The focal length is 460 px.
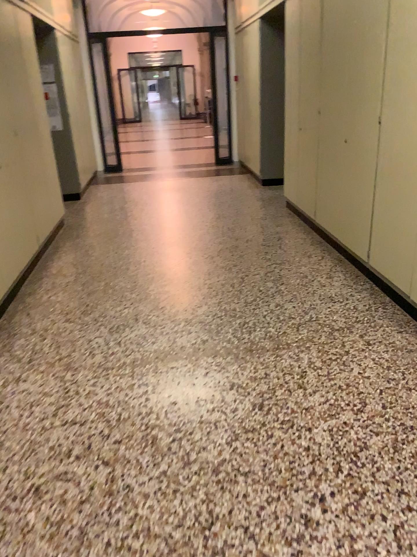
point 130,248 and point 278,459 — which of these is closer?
point 278,459

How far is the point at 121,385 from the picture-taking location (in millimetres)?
2420

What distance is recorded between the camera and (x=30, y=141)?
3.94 m

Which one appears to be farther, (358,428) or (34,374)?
(34,374)

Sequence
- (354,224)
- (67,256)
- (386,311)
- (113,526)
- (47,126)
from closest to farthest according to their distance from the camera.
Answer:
(113,526)
(386,311)
(354,224)
(67,256)
(47,126)

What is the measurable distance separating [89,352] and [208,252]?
5.85ft

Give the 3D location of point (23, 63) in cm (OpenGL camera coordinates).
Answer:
(-155, 176, -389)

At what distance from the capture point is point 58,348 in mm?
2795

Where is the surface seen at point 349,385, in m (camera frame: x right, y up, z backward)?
(0.71, -0.56, -2.31)

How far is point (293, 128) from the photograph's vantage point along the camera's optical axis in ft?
15.4

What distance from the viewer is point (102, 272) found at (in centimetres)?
392

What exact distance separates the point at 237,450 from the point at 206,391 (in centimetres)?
44

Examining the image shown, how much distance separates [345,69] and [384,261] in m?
1.53

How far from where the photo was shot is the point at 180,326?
300 centimetres

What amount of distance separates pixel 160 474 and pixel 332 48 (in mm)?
3489

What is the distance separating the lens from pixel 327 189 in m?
4.14

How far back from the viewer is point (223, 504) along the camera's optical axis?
5.56 feet

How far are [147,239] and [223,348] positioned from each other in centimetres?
219

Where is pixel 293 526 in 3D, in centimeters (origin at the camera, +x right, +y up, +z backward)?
(30, -88, -160)

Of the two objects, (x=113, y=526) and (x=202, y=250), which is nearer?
(x=113, y=526)

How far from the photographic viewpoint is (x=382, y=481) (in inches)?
68.8

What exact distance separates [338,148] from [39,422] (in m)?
3.01

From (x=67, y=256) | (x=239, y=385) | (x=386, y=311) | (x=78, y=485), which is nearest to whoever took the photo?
(x=78, y=485)
